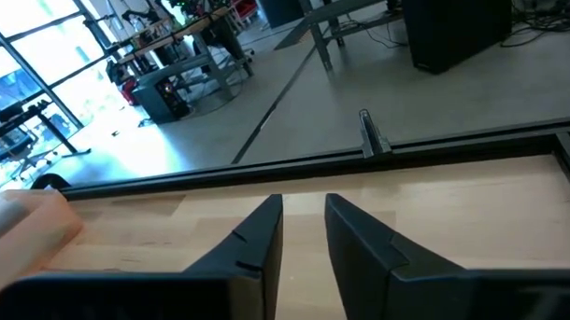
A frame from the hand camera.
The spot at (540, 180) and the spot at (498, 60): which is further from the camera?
spot at (498, 60)
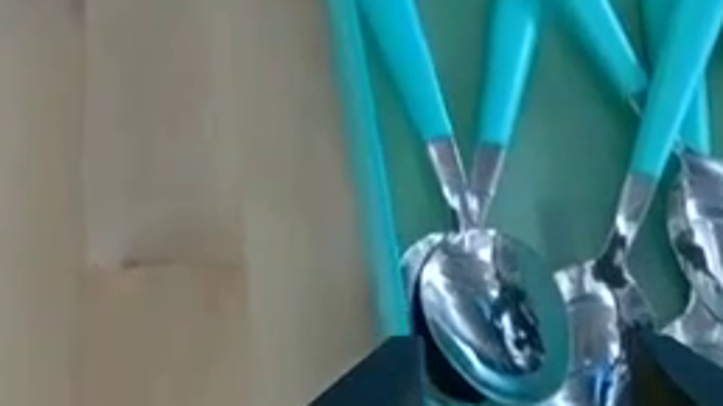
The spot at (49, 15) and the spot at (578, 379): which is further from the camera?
spot at (49, 15)
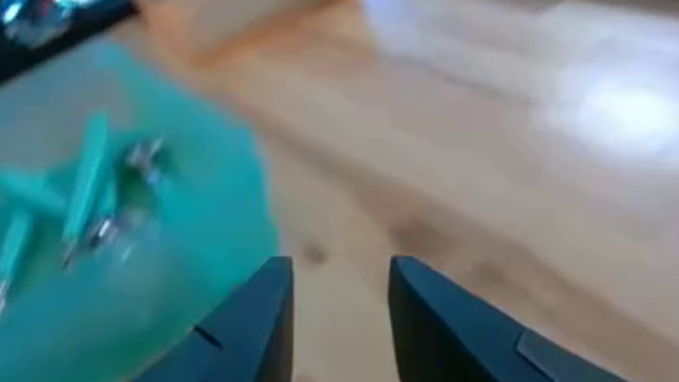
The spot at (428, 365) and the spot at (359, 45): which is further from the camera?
spot at (359, 45)
